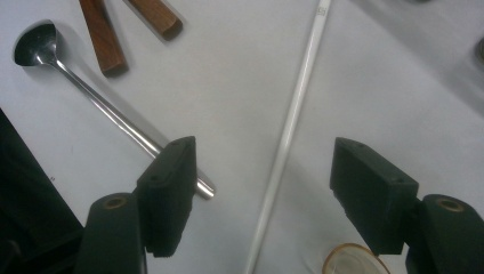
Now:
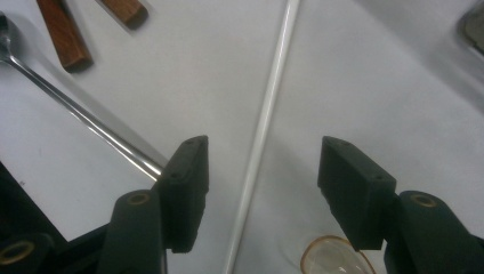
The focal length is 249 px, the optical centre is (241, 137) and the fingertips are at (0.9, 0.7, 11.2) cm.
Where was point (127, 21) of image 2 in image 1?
[163, 32]
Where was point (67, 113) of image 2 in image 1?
[101, 113]
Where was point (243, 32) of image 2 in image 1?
[271, 47]
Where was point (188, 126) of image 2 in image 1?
[215, 131]
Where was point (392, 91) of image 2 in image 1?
[412, 107]
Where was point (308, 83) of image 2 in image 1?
[332, 96]
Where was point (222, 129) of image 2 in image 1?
[247, 136]
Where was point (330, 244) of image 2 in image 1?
[350, 253]
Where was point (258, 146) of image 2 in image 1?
[282, 153]
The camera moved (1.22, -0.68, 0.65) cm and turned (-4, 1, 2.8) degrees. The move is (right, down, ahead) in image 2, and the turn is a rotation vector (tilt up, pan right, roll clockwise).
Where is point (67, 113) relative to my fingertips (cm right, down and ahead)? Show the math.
Match in image 1: (101, 113)
Lens distortion: small
Corrected for the turn = (101, 113) rotated by (4, -1, -2.8) degrees = (93, 102)
Shift in x = 93 - 67 = 26 px
Pixels from centre = 93 - 241 = -148 px
Depth = (focal length * move right - pixels from centre * move ahead) / shift = (249 * 1.22 - (-148) * 0.65) / 26 = (303.78 - (-96.2)) / 26 = 399.98 / 26 = 15.4 cm
Right of the camera = (x - centre x) * depth / focal length = (67 - 241) * 15.4 / 249 = -10.8 cm
Down from the camera = (y - centre y) * depth / focal length = (113 - 137) * 15.4 / 249 = -1.5 cm
Offset = (right, down, depth) - fingertips = (-10.8, -1.5, 15.4) - (0.9, 0.7, 11.2) = (-11.7, -2.2, 4.2) cm
Between the fingers? no
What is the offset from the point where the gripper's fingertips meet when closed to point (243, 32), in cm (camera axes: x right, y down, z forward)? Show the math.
Match in image 1: (271, 47)
Lens distortion: small
Corrected for the turn = (271, 47) rotated by (4, -1, -2.8) degrees = (262, 26)
Shift in x = 262 - 243 = 19 px
Pixels from centre = 262 - 241 = 21 px
Depth = (focal length * move right - pixels from centre * move ahead) / shift = (249 * 1.22 - 21 * 0.65) / 19 = (303.78 - 13.65) / 19 = 290.13 / 19 = 15.3 cm
Right of the camera = (x - centre x) * depth / focal length = (243 - 241) * 15.3 / 249 = 0.1 cm
Down from the camera = (y - centre y) * depth / focal length = (32 - 137) * 15.3 / 249 = -6.5 cm
Offset = (right, down, depth) - fingertips = (0.1, -6.5, 15.3) - (0.9, 0.7, 11.2) = (-0.8, -7.2, 4.1) cm
Between the fingers? no
